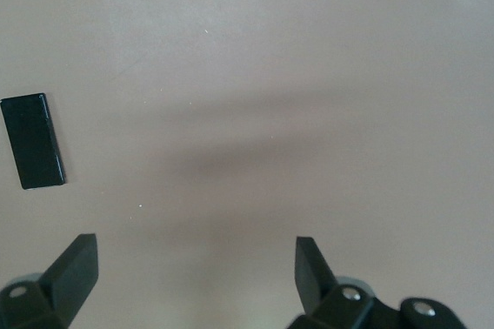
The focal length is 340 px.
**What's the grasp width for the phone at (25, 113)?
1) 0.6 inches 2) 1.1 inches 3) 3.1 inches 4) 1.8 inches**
3) 3.1 inches

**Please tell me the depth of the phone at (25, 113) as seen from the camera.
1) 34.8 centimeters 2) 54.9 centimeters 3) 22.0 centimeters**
2) 54.9 centimeters

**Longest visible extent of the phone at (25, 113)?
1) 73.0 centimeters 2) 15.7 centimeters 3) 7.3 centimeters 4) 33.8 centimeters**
2) 15.7 centimeters

